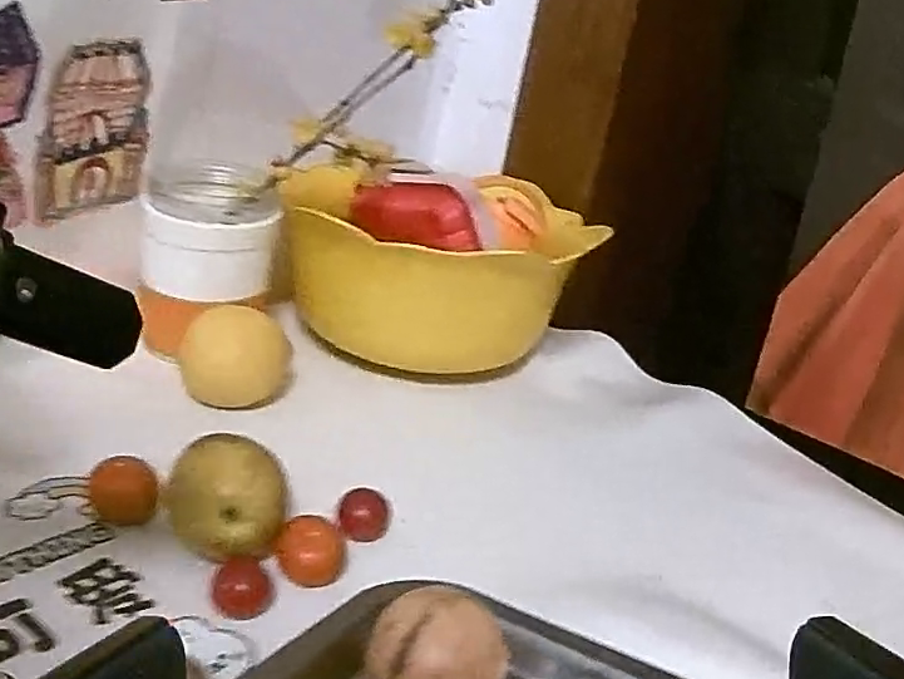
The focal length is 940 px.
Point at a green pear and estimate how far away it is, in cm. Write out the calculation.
Location: (226, 496)
Opposite edges: (198, 554), (255, 440)
Size in pixels = sqrt((255 - 198)**2 + (554 - 440)**2) = 127 px
Real size ~ 5.1 cm
Depth = focal length * real size / size in pixels = 940 * 5.1 / 127 = 37.7 cm
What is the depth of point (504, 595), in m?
0.406
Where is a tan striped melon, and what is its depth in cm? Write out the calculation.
Location: (434, 658)
Opposite edges: (362, 657), (509, 657)
Size in pixels = 509 - 362 = 147 px
Real size ~ 5.1 cm
Depth = focal length * real size / size in pixels = 940 * 5.1 / 147 = 32.6 cm
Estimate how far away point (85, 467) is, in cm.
42.4
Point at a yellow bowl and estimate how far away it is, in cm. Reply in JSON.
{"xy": [424, 298], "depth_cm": 53.3}
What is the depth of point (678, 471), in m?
0.548
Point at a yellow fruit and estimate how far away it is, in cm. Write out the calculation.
Location: (236, 355)
Opposite edges: (176, 357), (291, 357)
Size in pixels = 291 - 176 = 115 px
Real size ~ 6.3 cm
Depth = focal length * real size / size in pixels = 940 * 6.3 / 115 = 51.5 cm
